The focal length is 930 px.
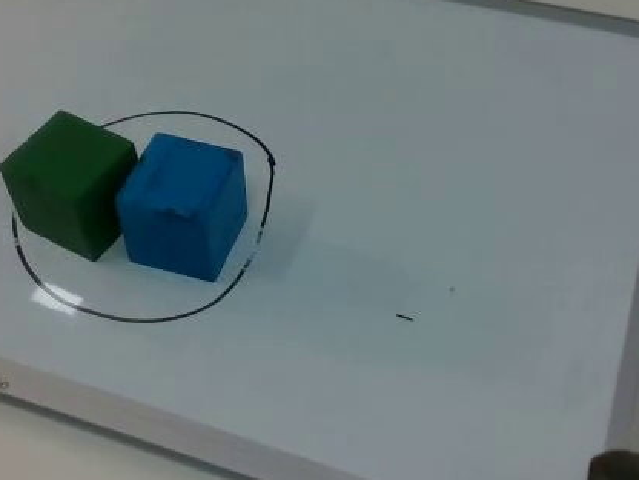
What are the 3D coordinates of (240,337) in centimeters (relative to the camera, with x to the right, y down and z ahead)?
(-3.9, 4.8, 46.0)

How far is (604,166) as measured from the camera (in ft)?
1.775

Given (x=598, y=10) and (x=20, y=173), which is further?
(x=598, y=10)

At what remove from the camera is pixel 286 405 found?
43.4cm

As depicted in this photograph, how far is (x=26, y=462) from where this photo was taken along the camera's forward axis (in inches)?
16.49

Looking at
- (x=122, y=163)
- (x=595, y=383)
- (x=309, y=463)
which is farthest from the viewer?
(x=122, y=163)

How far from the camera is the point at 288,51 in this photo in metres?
0.612

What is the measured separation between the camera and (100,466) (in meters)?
0.417

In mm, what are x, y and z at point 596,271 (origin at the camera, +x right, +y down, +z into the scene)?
(143, 16, 489)

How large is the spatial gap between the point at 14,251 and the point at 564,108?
331 mm

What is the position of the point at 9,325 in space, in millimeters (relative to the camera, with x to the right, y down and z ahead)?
(-155, 43, 465)

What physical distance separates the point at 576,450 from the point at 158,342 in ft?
0.662

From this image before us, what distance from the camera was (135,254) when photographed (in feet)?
1.574

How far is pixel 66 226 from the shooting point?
472 millimetres

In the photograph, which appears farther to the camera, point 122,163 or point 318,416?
point 122,163

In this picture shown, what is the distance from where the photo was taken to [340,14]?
2.097 ft

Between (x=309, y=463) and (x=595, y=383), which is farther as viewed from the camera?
(x=595, y=383)

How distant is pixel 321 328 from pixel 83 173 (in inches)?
5.57

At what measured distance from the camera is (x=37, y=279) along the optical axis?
0.486 metres

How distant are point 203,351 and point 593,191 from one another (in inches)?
9.29

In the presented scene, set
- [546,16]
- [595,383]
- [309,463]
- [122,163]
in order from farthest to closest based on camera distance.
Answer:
[546,16] → [122,163] → [595,383] → [309,463]

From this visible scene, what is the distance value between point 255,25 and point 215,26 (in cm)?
2.7

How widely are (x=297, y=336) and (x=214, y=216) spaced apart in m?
0.072
